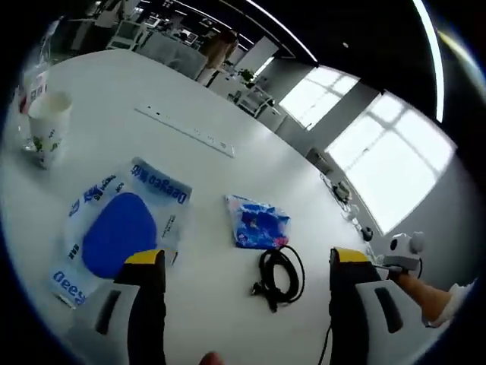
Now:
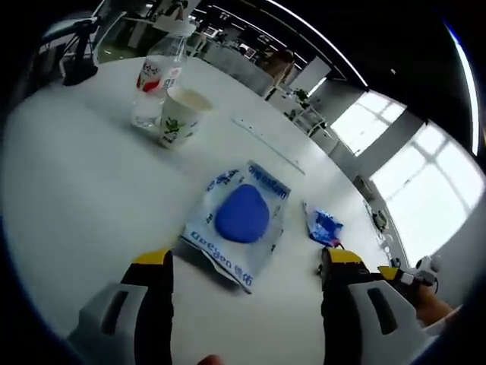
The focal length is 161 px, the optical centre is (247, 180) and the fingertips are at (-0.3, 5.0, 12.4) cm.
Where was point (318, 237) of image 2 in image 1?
[252, 242]
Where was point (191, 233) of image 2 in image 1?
[54, 275]
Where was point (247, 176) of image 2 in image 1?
[128, 180]
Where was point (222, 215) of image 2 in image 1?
[88, 245]
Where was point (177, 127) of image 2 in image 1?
[40, 143]
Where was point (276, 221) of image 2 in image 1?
[169, 239]
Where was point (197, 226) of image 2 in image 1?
[62, 264]
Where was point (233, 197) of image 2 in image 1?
[104, 216]
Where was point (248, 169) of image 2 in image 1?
[131, 171]
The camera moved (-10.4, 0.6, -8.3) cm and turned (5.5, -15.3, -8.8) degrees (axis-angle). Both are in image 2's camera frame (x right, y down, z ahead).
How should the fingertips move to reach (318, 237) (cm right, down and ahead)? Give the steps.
Match in image 1: (252, 242)
Lens distortion: too large to triangulate
Estimated depth: about 31.6 cm
Right of the camera: about 15.8 cm
Down from the camera: about 12.6 cm
From the fingertips = (right, down, depth) - fingertips = (15.8, 12.6, 31.6) - (-0.3, 5.0, 12.4) = (16.1, 7.6, 19.2) cm
If I closed now, would that point be between the fingertips? no
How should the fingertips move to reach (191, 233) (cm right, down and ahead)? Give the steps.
Match in image 1: (54, 275)
Lens distortion: too large to triangulate
Estimated depth: about 15.0 cm
Right of the camera: about -5.6 cm
Down from the camera: about 5.4 cm
From the fingertips = (right, down, depth) - fingertips = (-5.6, 5.4, 15.0) - (-0.3, 5.0, 12.4) = (-5.3, 0.4, 2.6) cm
If I closed now, would that point be between the fingertips? no
